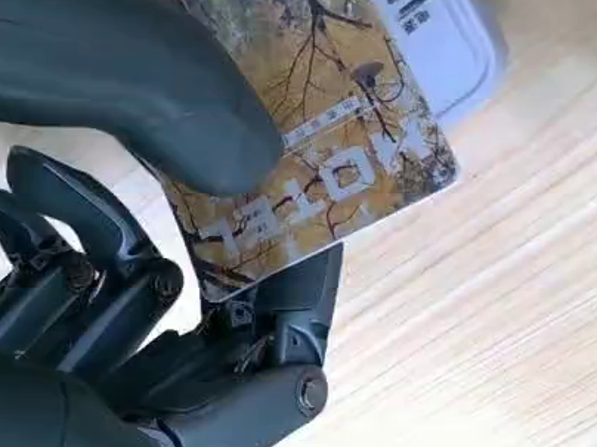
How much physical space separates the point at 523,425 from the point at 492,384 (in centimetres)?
3.4

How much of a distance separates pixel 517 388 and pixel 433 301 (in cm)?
6.3

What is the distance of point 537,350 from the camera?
0.244m

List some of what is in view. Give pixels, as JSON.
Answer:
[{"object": "card", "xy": [312, 64]}]

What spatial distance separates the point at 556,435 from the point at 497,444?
1.03 inches

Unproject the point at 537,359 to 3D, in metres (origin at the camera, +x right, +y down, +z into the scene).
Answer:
(0.091, 0.052, 0.247)

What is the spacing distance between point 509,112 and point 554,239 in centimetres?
5.2

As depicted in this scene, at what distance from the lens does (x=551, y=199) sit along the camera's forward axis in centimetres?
20.6

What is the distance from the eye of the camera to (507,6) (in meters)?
0.172

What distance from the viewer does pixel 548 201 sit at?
8.12 inches

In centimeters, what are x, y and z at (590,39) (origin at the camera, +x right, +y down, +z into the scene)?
(7.9, -5.0, 17.8)

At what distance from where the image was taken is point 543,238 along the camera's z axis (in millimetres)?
214

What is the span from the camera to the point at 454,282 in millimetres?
220

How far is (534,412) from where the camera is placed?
265 mm

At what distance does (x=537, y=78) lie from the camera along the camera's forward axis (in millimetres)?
183
